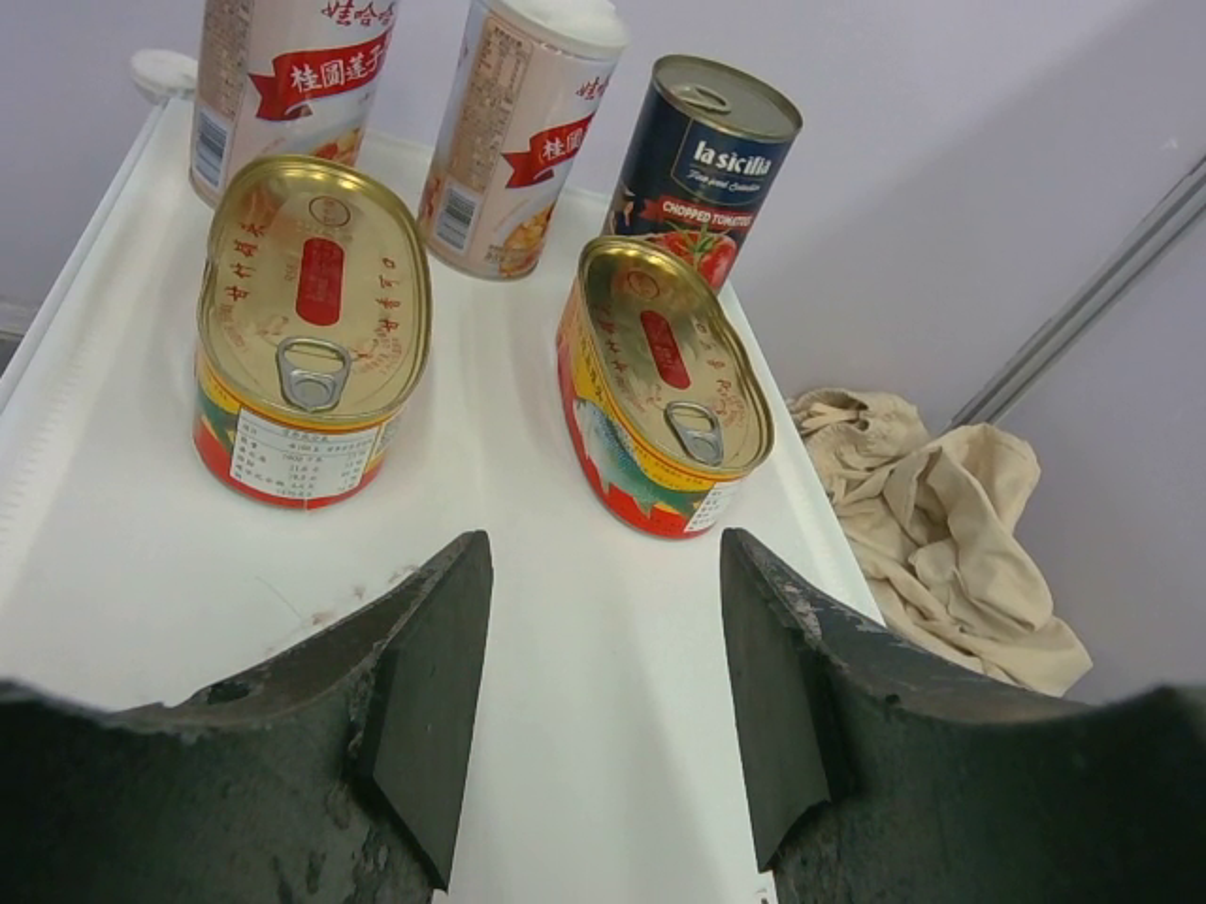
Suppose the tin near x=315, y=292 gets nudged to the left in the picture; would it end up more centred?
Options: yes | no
no
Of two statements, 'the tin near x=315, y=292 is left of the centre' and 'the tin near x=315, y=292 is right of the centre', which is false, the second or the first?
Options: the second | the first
the second
